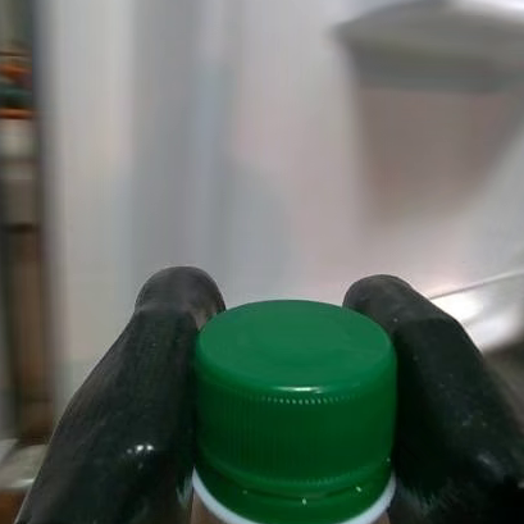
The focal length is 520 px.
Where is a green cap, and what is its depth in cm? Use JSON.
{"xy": [296, 382], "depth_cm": 6.1}
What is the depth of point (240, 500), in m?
0.065
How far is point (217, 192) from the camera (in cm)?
28.3
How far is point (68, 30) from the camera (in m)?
0.214
